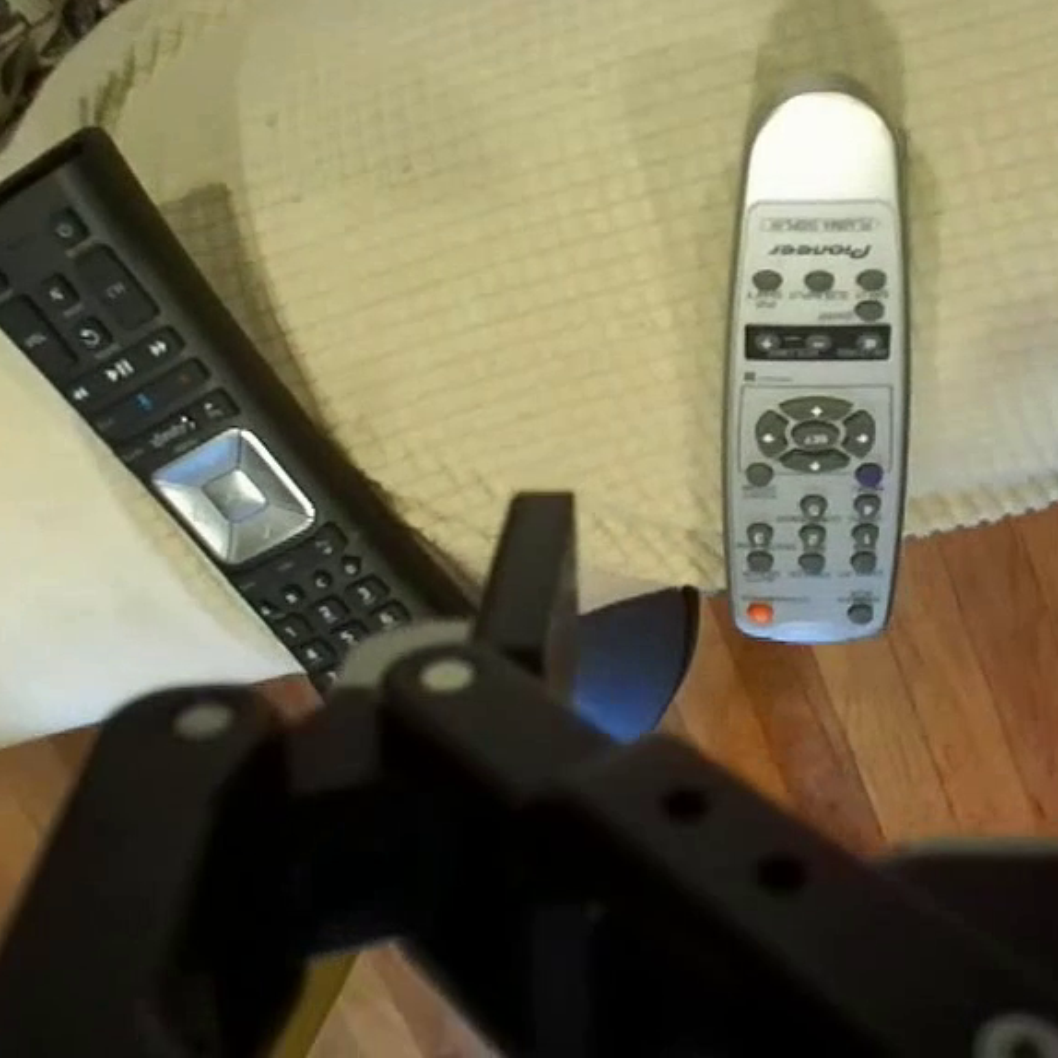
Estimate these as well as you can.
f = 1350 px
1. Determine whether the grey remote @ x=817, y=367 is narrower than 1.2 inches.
no
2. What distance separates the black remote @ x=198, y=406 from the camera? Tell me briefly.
Somewhere near 13.3 inches.
